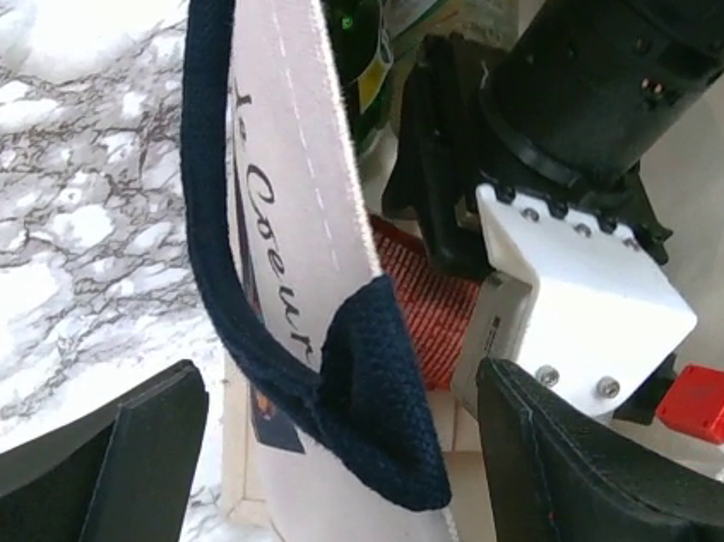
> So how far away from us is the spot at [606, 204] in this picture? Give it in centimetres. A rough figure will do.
23 cm or so.
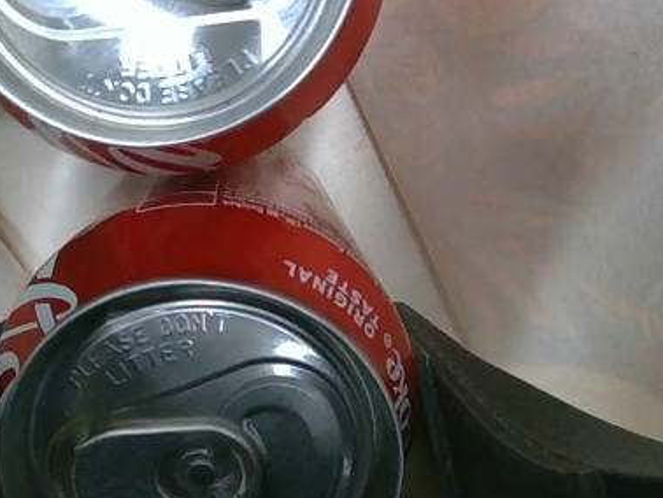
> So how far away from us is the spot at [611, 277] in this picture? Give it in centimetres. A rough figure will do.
16 cm or so.
